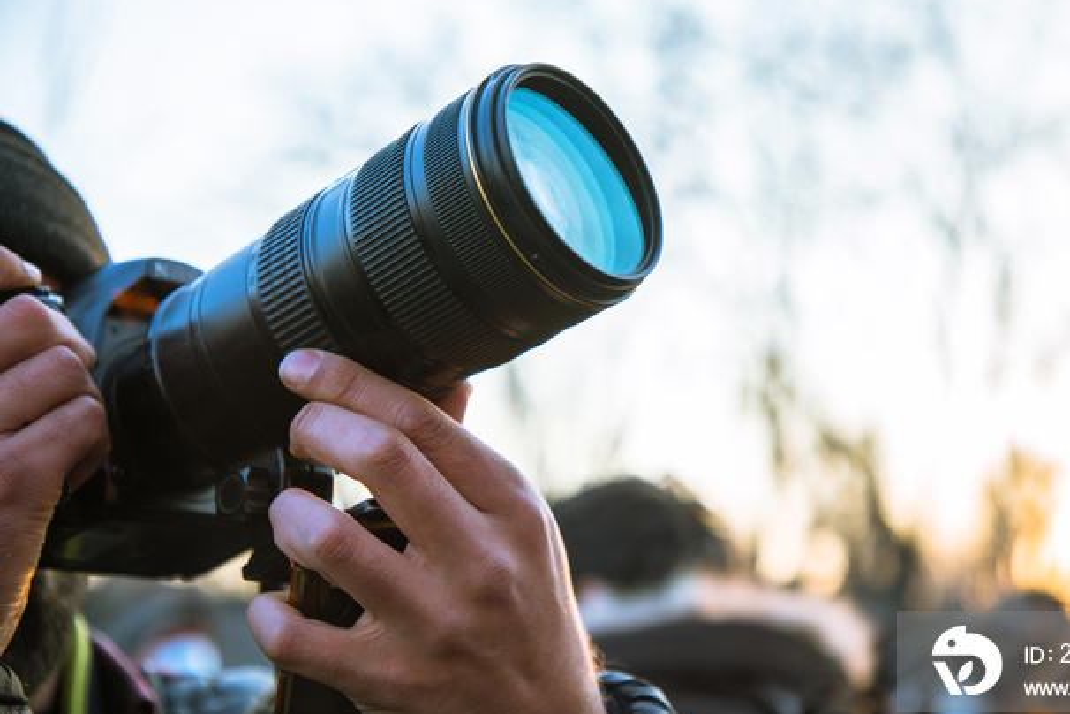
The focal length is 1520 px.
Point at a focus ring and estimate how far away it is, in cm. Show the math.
Position in the image: (414, 271)
Edges: (361, 168), (470, 372)
Size in the image = sqrt((470 - 361)^2 + (372 - 168)^2) = 231 px
Actual size: about 7.2 cm
Distance from the camera = focal length * actual size / size in the image = 1520 * 7.2 / 231 = 47.4 cm
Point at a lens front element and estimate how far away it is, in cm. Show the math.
Position in the image: (574, 182)
Edges: (514, 91), (632, 271)
Size in the image = sqrt((632 - 514)^2 + (271 - 91)^2) = 215 px
Actual size: about 7.0 cm
Distance from the camera = focal length * actual size / size in the image = 1520 * 7.0 / 215 = 49.5 cm
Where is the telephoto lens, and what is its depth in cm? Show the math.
Position in the image: (398, 273)
Edges: (112, 432), (631, 145)
Size in the image = sqrt((631 - 112)^2 + (432 - 145)^2) = 593 px
Actual size: about 18.9 cm
Distance from the camera = focal length * actual size / size in the image = 1520 * 18.9 / 593 = 48.4 cm
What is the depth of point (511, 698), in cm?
47.2
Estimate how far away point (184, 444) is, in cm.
52.7
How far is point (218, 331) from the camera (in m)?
0.511
